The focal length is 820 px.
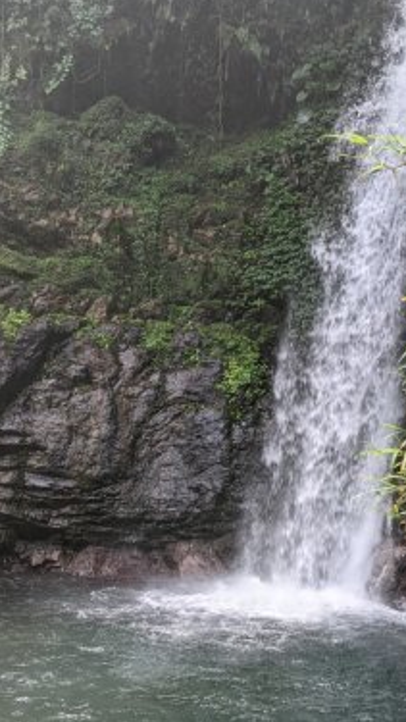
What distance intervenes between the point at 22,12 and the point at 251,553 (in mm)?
9364

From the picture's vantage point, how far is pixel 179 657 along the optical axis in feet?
25.2

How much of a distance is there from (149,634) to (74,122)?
334 inches

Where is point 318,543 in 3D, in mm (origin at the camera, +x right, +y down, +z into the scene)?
(1489, 2356, 10605)

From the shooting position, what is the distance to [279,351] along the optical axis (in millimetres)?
11891

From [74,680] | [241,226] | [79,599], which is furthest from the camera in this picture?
[241,226]

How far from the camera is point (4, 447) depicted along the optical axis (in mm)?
10903

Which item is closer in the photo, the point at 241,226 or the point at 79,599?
the point at 79,599

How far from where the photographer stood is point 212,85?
1352 centimetres

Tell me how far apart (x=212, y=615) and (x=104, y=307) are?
4.89 meters

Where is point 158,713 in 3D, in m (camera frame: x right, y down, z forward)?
(-0.35, 2.76, 6.51)

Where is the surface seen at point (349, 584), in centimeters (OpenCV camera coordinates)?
(181, 276, 1016)

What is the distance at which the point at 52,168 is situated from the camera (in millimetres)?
12780

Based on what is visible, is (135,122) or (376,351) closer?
(376,351)

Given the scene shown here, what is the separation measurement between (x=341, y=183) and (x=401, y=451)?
29.0 feet

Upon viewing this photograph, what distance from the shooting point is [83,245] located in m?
12.5

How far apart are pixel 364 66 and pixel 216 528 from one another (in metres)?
7.54

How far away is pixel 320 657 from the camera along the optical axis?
7715 millimetres

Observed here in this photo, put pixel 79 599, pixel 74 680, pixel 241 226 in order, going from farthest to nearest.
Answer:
1. pixel 241 226
2. pixel 79 599
3. pixel 74 680

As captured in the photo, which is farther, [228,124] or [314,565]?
[228,124]

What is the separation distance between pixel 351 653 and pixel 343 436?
3640 millimetres

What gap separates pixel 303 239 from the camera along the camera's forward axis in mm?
12232

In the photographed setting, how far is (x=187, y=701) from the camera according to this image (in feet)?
22.0
